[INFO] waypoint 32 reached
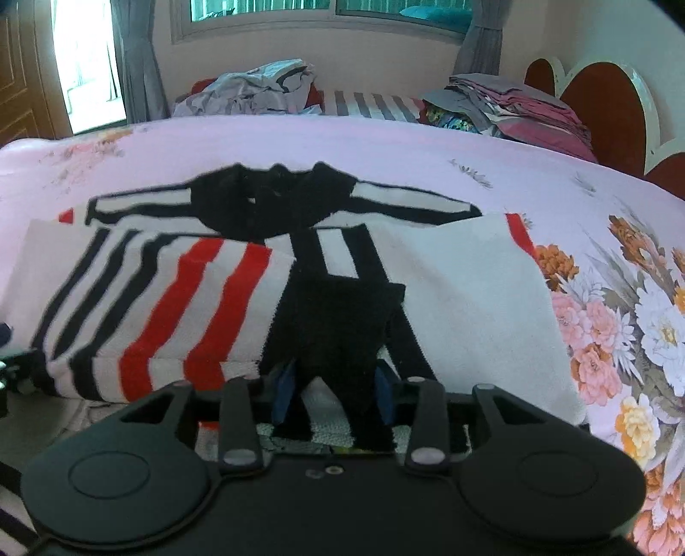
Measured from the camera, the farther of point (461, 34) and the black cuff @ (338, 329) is point (461, 34).
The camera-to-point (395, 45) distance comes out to 130.0 cm.
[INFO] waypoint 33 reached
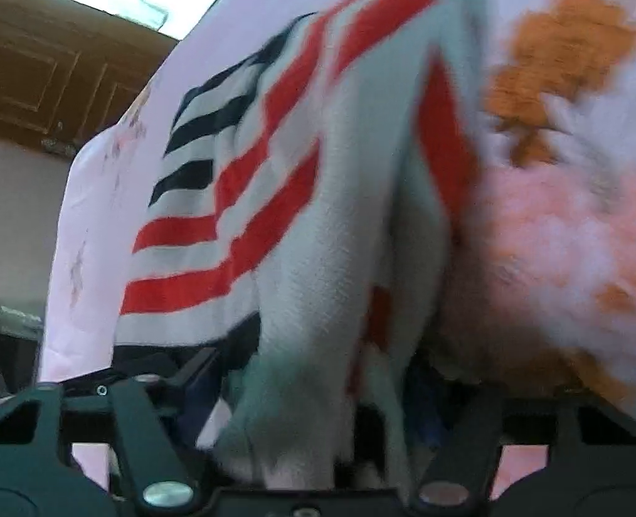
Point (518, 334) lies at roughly 11.9 cm from the camera.
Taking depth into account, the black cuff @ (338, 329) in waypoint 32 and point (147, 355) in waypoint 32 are 10.9 cm apart.
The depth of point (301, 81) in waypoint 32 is 113.6 cm.
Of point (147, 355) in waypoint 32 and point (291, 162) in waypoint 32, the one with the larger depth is point (291, 162) in waypoint 32.
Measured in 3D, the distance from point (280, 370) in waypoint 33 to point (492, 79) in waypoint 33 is 11.6 cm.
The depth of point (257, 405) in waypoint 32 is 8.6 cm.
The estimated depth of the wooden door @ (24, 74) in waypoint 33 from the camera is 196.5 cm.
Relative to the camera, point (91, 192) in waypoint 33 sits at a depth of 75.7 cm.
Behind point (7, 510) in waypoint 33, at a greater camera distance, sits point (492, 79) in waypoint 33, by 9.8 cm.
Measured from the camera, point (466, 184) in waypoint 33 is 13.7 cm away.
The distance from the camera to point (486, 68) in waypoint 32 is 131.0 cm.
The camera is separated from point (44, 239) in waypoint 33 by 206.4 cm.
